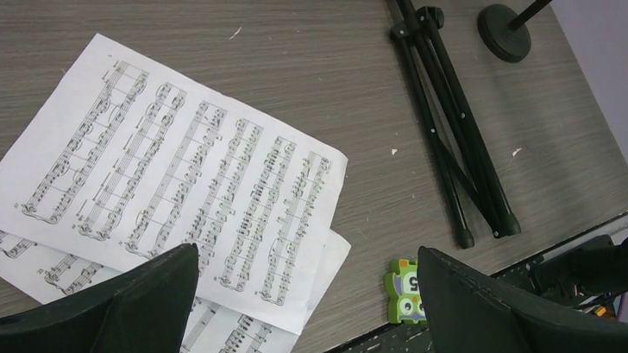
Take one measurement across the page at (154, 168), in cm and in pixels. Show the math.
Real size ≈ 29.5 cm
Edges: (29, 125), (328, 229)
Size in the image = sqrt((328 - 29)^2 + (229 - 125)^2) = 317 px
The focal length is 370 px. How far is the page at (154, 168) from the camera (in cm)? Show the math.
Distance = focal length * real size / size in the image = 370 * 29.5 / 317 = 34.4 cm
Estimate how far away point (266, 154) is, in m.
0.402
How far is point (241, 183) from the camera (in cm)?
38.5
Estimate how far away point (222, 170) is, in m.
0.381
